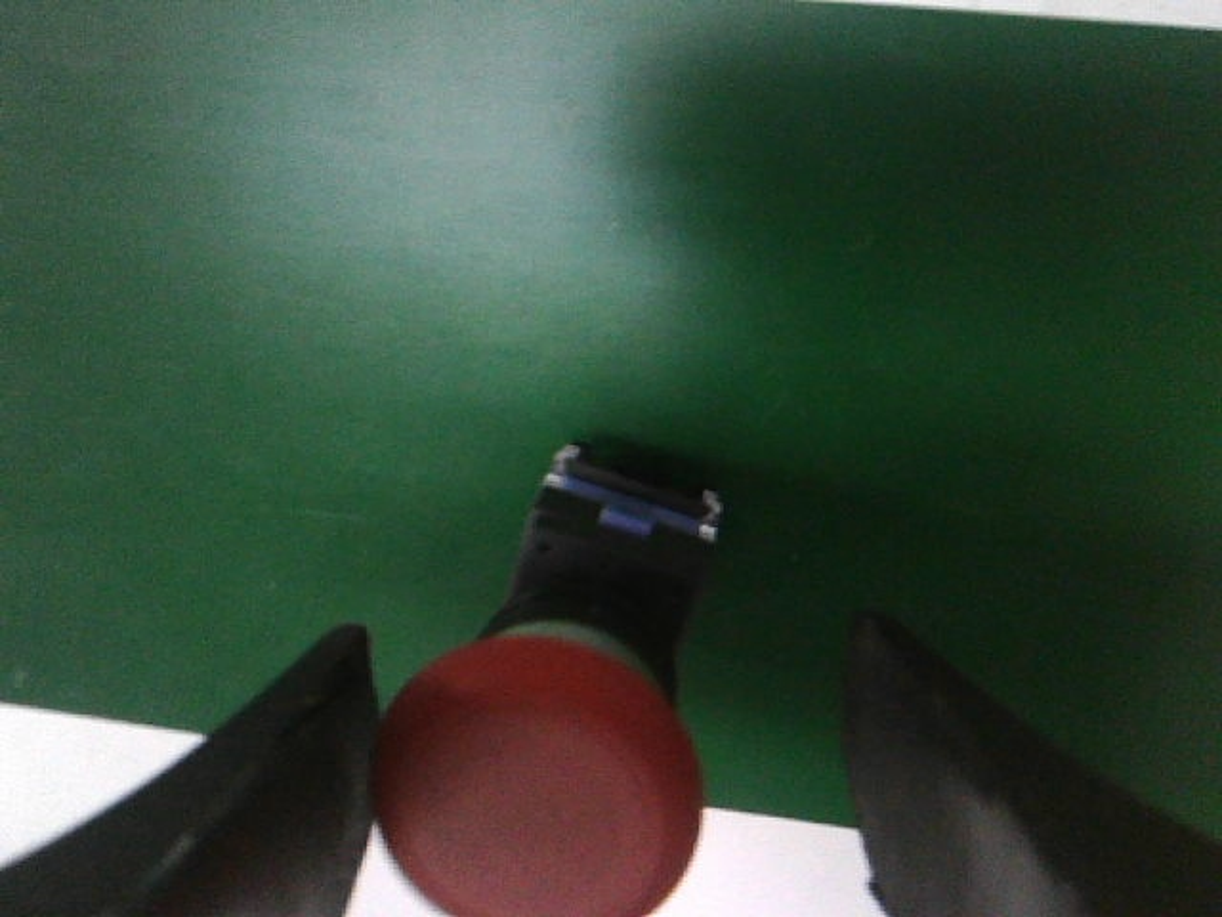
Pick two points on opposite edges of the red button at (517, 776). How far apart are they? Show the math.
Physical span ≈ 3.4 cm
Edge pixels: (375, 776), (699, 776)
Span in the image = 699 - 375 = 324 px
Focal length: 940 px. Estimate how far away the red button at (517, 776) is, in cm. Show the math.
Distance from the camera = focal length * physical span / span in the image = 940 * 3.4 / 324 = 9.9 cm
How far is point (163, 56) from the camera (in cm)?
16.0
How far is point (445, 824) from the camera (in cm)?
9.8
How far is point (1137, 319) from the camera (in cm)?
15.4
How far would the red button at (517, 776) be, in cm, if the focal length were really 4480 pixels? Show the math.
Distance from the camera = focal length * physical span / span in the image = 4480 * 3.4 / 324 = 47.0 cm
